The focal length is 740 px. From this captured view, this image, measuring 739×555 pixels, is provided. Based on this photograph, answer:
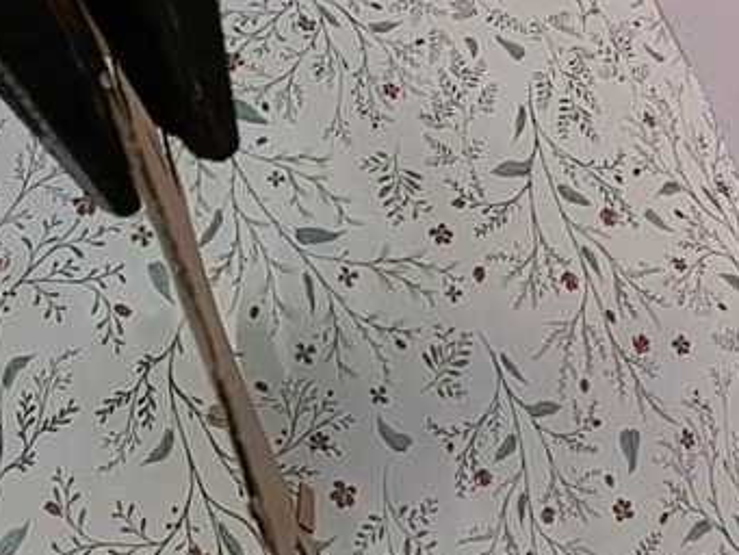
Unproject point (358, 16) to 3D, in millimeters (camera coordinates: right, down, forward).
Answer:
(-6, -220, 600)

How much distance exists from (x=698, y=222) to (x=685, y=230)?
0.020m

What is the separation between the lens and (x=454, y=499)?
1.503 feet

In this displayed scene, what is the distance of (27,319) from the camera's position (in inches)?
17.03

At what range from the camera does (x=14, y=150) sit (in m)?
0.475

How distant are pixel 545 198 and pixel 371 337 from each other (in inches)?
7.42

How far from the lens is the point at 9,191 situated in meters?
0.462

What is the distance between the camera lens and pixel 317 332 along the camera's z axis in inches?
18.86

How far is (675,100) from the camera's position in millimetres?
659

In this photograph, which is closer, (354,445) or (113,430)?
(113,430)

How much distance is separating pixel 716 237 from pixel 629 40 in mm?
216

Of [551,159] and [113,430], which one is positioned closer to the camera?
[113,430]

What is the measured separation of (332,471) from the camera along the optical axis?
44.6 centimetres

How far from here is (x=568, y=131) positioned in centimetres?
60.5

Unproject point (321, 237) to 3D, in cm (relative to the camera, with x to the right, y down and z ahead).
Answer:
(-3.3, -2.8, 50.8)

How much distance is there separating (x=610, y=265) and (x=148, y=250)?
1.133 ft

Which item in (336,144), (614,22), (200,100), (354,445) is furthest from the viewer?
(614,22)

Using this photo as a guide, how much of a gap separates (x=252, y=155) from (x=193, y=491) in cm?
23.9

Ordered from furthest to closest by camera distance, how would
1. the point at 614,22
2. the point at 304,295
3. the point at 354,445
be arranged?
the point at 614,22
the point at 304,295
the point at 354,445

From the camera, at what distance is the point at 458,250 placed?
531mm

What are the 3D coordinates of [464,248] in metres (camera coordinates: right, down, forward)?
(0.069, -0.021, 0.532)

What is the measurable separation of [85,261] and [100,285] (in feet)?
0.066

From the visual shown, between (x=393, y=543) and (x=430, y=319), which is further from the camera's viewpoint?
(x=430, y=319)
